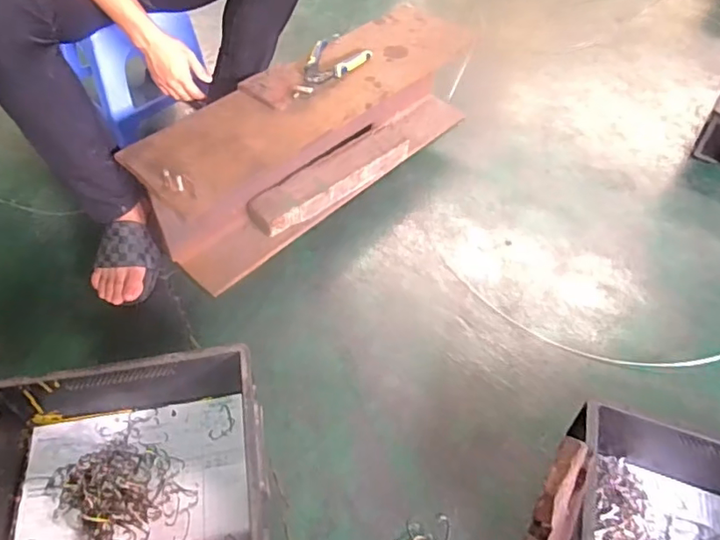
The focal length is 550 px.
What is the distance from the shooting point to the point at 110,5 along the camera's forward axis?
826 millimetres

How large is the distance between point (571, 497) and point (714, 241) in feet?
2.909

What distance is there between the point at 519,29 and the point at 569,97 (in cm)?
27.5

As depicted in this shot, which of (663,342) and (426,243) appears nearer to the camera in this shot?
(663,342)

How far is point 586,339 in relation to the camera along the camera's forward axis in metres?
0.903

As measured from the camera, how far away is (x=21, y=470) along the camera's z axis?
707 millimetres

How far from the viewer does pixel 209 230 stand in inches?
37.58

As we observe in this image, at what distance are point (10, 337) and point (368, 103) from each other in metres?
0.707

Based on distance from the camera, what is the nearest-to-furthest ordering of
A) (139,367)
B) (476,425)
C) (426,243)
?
(139,367) → (476,425) → (426,243)

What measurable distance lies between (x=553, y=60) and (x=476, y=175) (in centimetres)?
45.4

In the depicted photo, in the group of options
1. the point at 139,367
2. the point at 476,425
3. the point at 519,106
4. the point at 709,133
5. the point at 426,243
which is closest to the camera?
the point at 139,367

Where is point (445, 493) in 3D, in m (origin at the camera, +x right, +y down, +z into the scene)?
(0.103, 0.278, 0.753)

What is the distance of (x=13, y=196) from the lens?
1018 mm

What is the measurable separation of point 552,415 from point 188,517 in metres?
0.514

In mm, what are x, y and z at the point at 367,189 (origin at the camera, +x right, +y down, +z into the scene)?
(11, -161, 1081)

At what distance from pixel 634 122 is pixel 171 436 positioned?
44.68 inches

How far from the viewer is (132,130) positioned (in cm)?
113.9

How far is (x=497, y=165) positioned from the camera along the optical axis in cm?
117.1

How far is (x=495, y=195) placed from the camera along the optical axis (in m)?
1.114

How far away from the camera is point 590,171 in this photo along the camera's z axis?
1150mm

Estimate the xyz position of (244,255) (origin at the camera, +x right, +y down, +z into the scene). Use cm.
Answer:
(-20.7, -2.8, 95.1)

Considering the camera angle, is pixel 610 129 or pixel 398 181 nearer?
pixel 398 181

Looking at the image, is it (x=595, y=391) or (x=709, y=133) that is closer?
(x=595, y=391)
